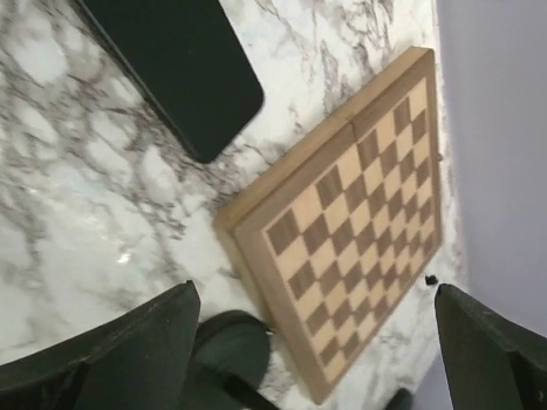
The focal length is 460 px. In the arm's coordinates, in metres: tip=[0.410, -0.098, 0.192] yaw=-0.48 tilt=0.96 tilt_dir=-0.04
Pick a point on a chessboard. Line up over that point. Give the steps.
Chessboard: at (334, 232)
Spot straight below the gripper: (64, 174)
Gap right in the picture ≈ 0.199 m
Gap up in the picture ≈ -0.114 m
Picture right, in the arm's axes = (cos(yaw), sin(yaw)) = (cos(-0.48), sin(-0.48)) = (0.887, -0.462)
Picture up, in the arm's axes = (-sin(yaw), cos(yaw)) = (0.462, 0.887)
Move = gap right × picture right + gap up × picture up = 0.199 × (0.887, -0.462) + (-0.114) × (0.462, 0.887) = (0.124, -0.193) m
Target = tip + move = (0.410, -0.098) + (0.124, -0.193) = (0.534, -0.291) m
Distance to move = √(0.124² + (-0.193)²) = 0.229 m
Lined up before moving (within 0.02 m)? 0.229 ≥ 0.02, so no
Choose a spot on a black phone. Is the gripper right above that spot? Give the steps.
Black phone: at (151, 4)
Spot straight below the gripper: (64, 174)
Gap right in the picture ≈ 0.064 m
Gap up in the picture ≈ 0.080 m
Picture right, in the arm's axes = (cos(yaw), sin(yaw)) = (cos(-0.48), sin(-0.48)) = (0.887, -0.462)
Picture up, in the arm's axes = (-sin(yaw), cos(yaw)) = (0.462, 0.887)
Move = gap right × picture right + gap up × picture up = 0.064 × (0.887, -0.462) + 0.080 × (0.462, 0.887) = (0.094, 0.041) m
Target = tip + move = (0.410, -0.098) + (0.094, 0.041) = (0.504, -0.057) m
Distance to move = √(0.094² + 0.041²) = 0.103 m
Lined up (within 0.02 m)? 0.103 ≥ 0.02, so no
